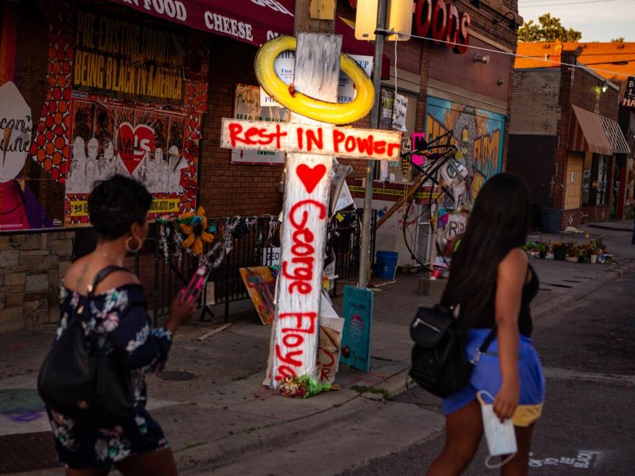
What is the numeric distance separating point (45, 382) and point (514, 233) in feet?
6.78

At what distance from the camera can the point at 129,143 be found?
32.7ft

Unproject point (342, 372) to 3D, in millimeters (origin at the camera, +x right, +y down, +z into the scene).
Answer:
(237, 1303, 8059)

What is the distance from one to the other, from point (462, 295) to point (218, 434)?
2745mm

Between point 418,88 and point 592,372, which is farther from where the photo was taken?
point 418,88

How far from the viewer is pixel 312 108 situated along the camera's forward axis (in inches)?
278

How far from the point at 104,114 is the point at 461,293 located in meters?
6.69

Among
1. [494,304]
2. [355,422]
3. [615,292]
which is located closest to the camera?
[494,304]

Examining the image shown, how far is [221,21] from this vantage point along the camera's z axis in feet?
30.6

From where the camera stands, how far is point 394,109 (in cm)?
1685

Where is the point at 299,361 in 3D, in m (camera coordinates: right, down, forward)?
(-0.15, 1.06, 7.12)

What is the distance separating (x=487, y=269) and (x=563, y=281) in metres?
13.5

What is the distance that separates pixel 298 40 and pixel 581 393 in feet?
14.0

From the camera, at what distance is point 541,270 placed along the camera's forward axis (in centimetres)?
1803

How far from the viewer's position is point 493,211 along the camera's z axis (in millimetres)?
3772

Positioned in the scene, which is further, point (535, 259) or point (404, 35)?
point (535, 259)

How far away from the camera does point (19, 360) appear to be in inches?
300

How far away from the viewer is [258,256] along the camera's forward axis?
11.1 meters

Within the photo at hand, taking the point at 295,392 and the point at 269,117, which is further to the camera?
the point at 269,117

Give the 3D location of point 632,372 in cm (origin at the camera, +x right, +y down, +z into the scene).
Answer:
(344, 147, 918)

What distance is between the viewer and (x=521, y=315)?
3848mm

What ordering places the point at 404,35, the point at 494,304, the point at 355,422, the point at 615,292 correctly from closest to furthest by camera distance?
the point at 494,304, the point at 355,422, the point at 404,35, the point at 615,292

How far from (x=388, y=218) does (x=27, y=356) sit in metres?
7.74
